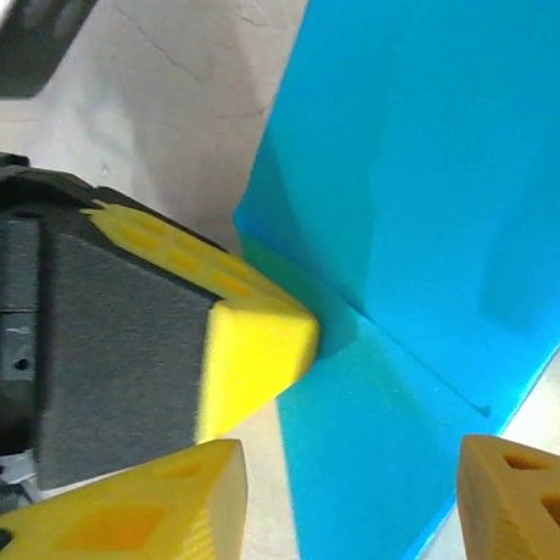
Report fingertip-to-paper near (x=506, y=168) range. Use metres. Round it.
0.07 m
